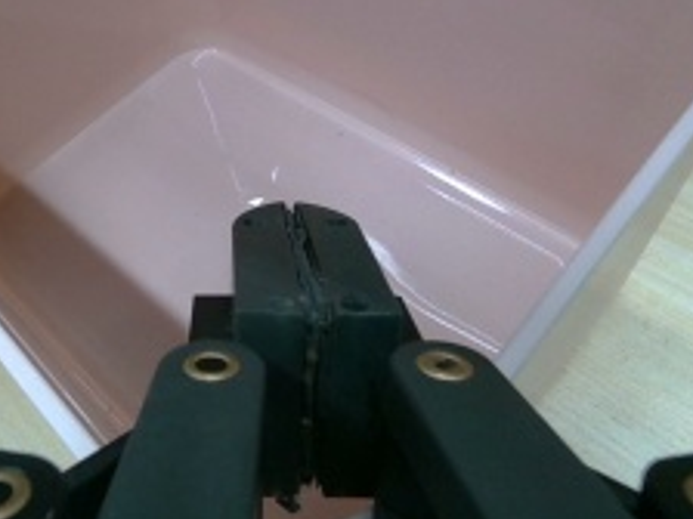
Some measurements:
Measured from the camera, the point at <97, 375> is 22 centimetres away.
From the lens, the point at <267, 13> is about 27 centimetres away.
Seen from the camera, the point at <425, 137> lies at a depth of 26 centimetres.
Comparing how far the point at <153, 69> and the point at <372, 16> are from the camera, the farther is the point at <153, 69>.
The point at <162, 171> has a depth from the camera of 27 centimetres.
From where the picture was taken, the point at <47, 446> is about 21 centimetres away.
